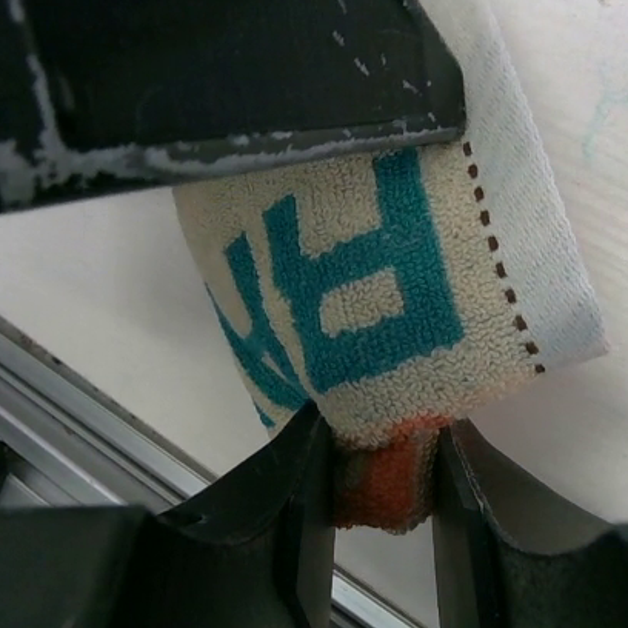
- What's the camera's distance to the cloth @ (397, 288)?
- ~10.9 centimeters.
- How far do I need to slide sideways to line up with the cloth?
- Right by 0.3 centimeters.
